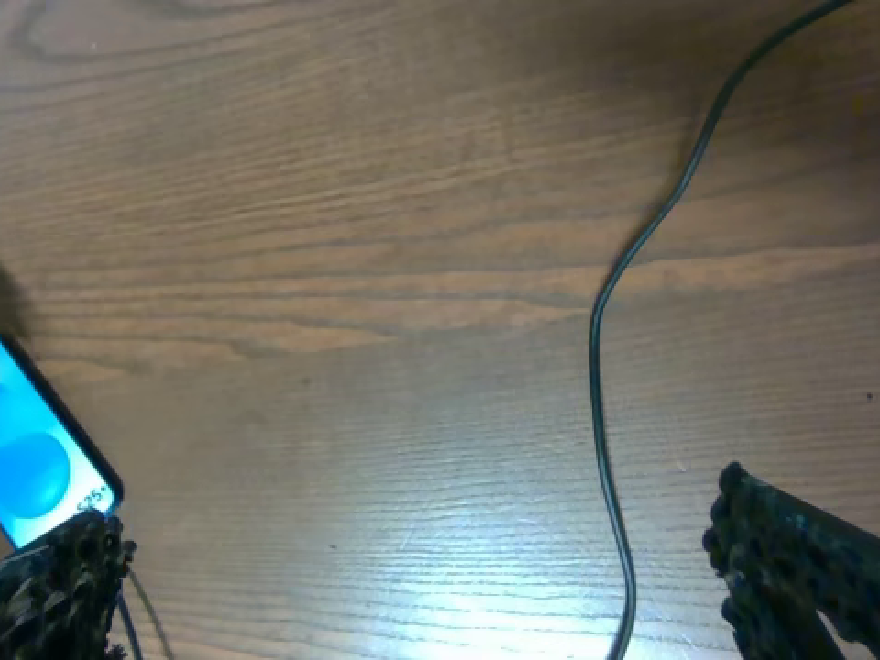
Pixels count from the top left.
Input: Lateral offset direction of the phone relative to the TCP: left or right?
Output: Left.
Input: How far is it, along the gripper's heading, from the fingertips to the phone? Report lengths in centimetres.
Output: 24.4 centimeters.
